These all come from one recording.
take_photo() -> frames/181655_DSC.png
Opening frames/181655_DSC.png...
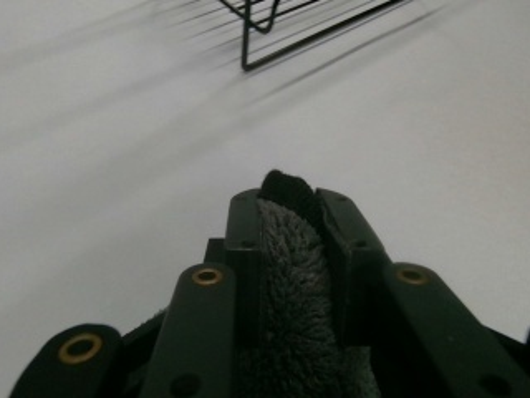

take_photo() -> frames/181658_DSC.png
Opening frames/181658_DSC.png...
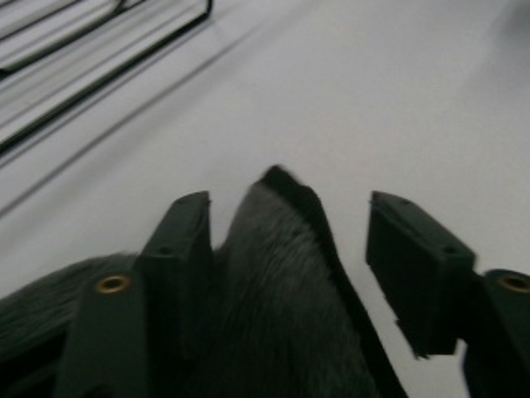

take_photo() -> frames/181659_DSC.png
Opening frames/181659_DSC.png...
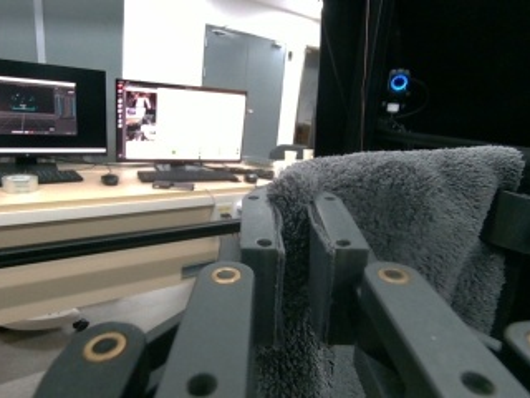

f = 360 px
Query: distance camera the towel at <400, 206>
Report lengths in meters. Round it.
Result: Looks like 0.15 m.
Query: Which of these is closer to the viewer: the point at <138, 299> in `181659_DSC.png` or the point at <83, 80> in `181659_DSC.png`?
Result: The point at <83, 80> in `181659_DSC.png`, by the look of it.
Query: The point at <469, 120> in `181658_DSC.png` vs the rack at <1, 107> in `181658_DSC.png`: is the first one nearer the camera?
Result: No
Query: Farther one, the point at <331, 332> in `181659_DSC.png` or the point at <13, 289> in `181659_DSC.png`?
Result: The point at <13, 289> in `181659_DSC.png`, by depth.
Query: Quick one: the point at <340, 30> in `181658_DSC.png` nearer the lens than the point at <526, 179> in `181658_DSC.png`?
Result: No
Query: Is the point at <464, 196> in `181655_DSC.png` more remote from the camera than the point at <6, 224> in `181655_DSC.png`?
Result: Yes
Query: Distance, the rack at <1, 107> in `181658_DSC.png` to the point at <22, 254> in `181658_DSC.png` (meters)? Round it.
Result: approx 0.08 m
